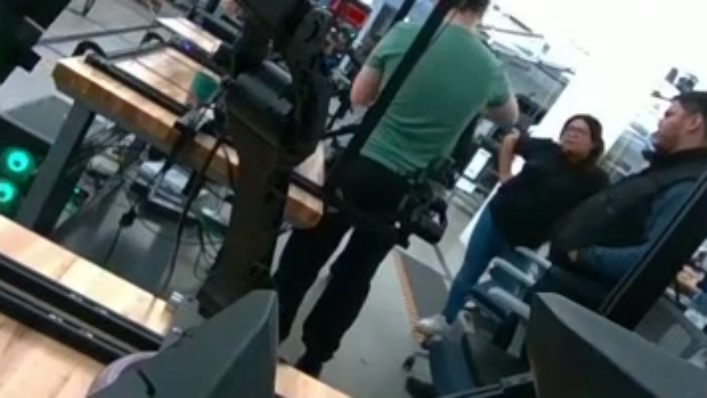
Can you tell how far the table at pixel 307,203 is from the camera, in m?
Roughly 1.724 m

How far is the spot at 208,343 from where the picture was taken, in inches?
Roughly 3.3 in

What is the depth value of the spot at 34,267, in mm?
Roughly 765 mm

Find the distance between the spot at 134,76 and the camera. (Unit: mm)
Roughly 1796 mm

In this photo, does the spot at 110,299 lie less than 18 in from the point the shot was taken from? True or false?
False

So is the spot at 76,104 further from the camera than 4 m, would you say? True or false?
False

